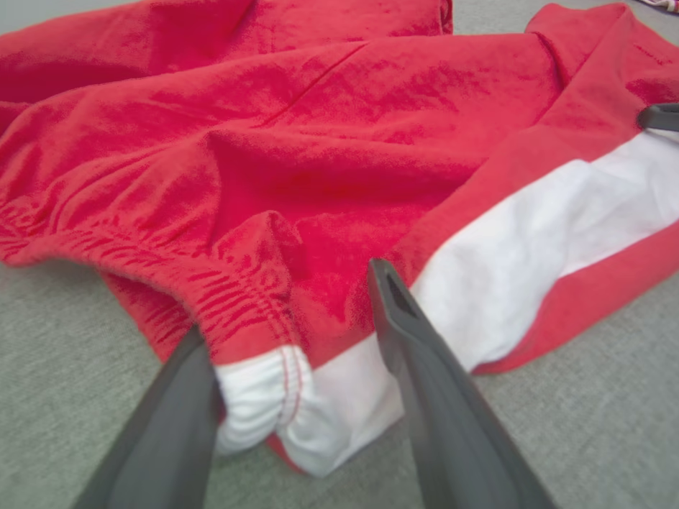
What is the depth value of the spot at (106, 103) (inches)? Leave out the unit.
5.7
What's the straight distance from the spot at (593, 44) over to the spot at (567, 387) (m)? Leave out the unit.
0.187
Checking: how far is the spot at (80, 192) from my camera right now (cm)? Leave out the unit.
12.2
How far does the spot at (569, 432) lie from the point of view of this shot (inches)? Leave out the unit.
3.9
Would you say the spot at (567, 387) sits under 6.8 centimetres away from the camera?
no
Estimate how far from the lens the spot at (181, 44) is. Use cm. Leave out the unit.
18.0
